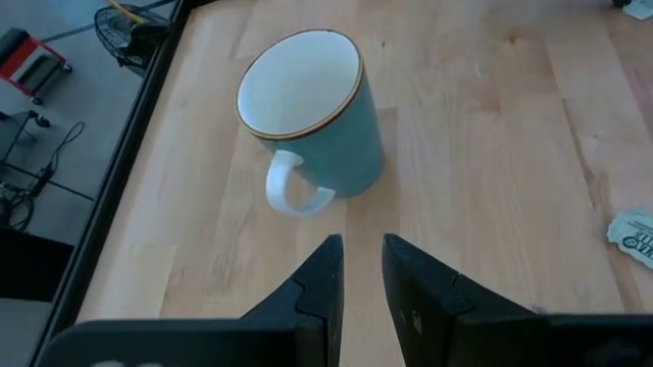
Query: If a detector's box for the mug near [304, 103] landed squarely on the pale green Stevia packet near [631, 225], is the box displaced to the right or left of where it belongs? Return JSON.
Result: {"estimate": "right"}
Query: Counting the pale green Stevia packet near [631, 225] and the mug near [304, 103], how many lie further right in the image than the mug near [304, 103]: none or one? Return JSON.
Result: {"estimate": "one"}
